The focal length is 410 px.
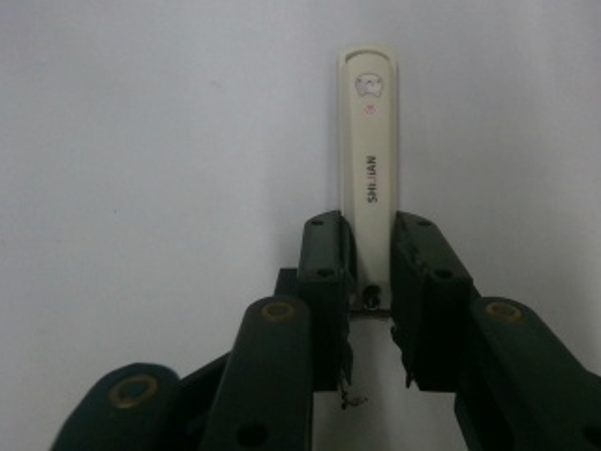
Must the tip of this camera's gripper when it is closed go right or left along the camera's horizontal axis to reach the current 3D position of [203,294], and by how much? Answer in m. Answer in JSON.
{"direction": "left", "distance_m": 0.041}

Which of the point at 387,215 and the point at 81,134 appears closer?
the point at 387,215

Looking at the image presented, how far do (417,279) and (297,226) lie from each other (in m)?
0.045

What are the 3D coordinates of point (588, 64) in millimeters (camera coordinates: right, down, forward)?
(82, -46, 110)

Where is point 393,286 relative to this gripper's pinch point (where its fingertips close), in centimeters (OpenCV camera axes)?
(0.3, 0.6, -2.8)

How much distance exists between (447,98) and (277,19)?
5.1cm

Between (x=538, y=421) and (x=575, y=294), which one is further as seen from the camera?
(x=575, y=294)

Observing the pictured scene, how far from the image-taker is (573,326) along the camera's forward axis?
0.353 feet

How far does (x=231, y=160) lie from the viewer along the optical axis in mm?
110

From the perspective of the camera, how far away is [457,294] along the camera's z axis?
0.224ft

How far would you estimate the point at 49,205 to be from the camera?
0.110m

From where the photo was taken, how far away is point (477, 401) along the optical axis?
0.067 m

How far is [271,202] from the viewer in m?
0.109

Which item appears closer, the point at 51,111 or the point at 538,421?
the point at 538,421

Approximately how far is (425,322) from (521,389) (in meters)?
0.022

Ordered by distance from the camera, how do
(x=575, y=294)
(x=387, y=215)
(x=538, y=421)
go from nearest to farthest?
1. (x=538, y=421)
2. (x=387, y=215)
3. (x=575, y=294)

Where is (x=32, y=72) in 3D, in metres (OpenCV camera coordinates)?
(-0.070, -0.040, 0.111)

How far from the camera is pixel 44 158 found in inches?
4.34

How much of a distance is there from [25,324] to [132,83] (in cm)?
6.8

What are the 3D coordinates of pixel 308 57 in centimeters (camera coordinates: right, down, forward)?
(0.3, -4.6, 11.1)

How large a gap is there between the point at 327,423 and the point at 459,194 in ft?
0.232

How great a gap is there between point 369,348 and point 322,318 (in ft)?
0.132

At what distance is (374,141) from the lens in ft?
0.288

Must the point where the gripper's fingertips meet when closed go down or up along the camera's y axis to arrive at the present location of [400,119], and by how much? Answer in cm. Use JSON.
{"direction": "up", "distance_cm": 3.5}

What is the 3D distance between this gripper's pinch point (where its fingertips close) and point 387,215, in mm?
26

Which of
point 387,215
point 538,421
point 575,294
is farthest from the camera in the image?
point 575,294

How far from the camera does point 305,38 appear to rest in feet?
0.364
